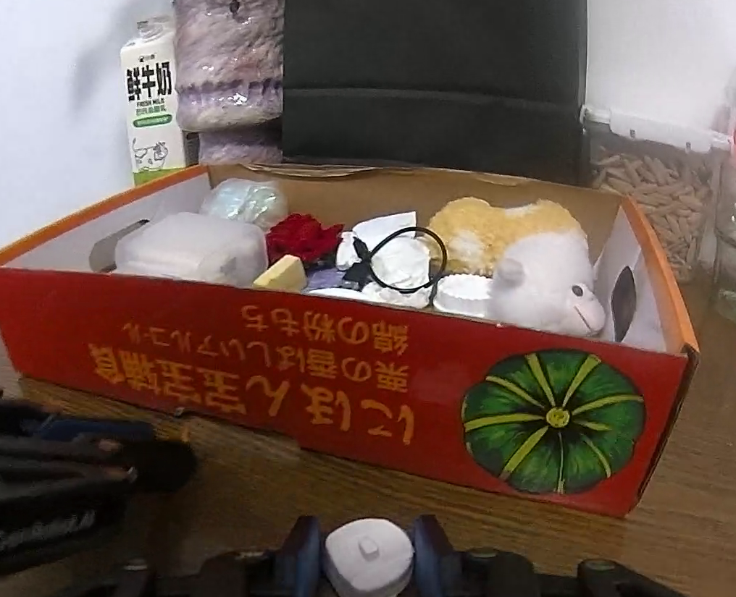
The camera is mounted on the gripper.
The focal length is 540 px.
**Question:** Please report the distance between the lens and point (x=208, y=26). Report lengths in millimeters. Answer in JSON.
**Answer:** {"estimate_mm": 439}

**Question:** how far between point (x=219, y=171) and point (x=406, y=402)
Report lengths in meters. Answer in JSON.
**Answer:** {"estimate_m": 0.310}

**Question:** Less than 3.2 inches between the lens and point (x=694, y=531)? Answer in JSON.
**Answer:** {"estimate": false}

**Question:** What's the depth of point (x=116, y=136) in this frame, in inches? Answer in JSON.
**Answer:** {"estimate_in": 27.6}

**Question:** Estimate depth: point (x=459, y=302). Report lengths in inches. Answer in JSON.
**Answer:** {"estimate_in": 11.7}

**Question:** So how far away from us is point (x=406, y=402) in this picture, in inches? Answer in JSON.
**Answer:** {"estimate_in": 6.8}

